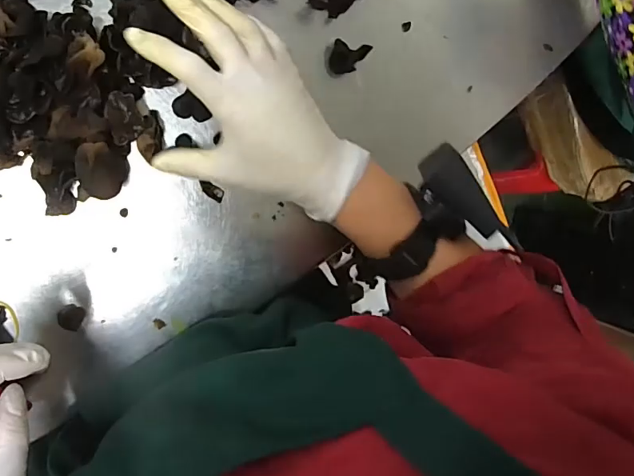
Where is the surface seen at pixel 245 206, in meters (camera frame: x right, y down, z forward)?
(-0.057, -0.025, 0.391)

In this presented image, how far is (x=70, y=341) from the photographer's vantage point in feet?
1.220

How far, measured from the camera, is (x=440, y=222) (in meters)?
0.336

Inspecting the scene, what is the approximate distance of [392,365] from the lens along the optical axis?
0.247 metres

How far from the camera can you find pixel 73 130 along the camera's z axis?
0.315 m

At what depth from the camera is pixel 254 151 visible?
316 mm

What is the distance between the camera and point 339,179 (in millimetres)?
331

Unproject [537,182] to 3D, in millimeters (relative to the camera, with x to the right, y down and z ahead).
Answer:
(502, -104, 1021)

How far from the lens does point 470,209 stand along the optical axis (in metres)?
0.338

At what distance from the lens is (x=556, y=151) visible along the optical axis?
2.806ft

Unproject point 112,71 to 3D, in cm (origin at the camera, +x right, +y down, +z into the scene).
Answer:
(-14.3, -11.9, 31.5)

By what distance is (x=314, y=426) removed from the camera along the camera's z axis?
22.0 cm
